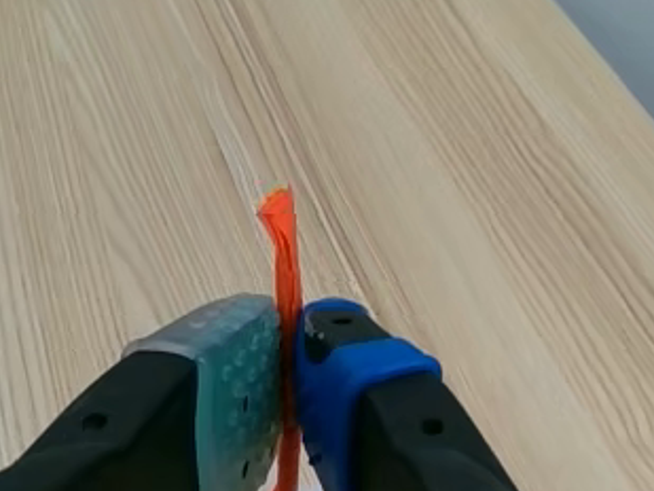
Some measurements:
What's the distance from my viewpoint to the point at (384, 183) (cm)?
42.7
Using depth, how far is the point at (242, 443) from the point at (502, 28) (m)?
0.466
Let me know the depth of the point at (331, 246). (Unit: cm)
39.3
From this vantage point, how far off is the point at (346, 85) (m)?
0.473
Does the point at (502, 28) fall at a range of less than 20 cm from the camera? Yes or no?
no
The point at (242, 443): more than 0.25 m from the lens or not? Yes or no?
no
